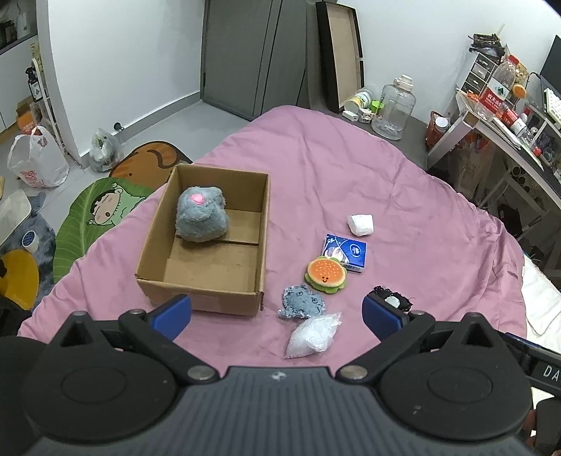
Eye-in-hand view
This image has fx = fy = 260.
<question>Measure the straight-line distance from the burger plush at x=326, y=274 to the pink bedspread at x=403, y=196. Measure in centimetres. Number only.</question>
<answer>31.5</answer>
<question>Report the depth value at the leaning tray at x=342, y=53. Measure in centimetres. Number only.</question>
<answer>78.6</answer>
<question>Give the depth of the white wad at x=361, y=223 relative to the camera. Measure in centimetres. Number only.</question>
<answer>46.0</answer>
<question>Where along the depth axis is the burger plush at x=326, y=274, counting from the camera, in centimetres? Number only.</question>
<answer>38.5</answer>
<question>How much more distant than the pink bedspread at x=403, y=196 is the spot at pixel x=155, y=52, in centimetres? Number only.</question>
<answer>46.6</answer>
<question>In this picture, how far from the camera is the grey plush toy at x=202, y=219, in centimetres? Number only.</question>
<answer>34.1</answer>
<question>How much distance separates the camera from the blue tissue pack at x=345, y=251, in centimetres? Number only.</question>
<answer>41.7</answer>
<question>Judging from the image, how far is the blue tissue pack at x=345, y=251 from the grey plush toy at x=202, y=219, in centimetres? Number only.</question>
<answer>23.1</answer>
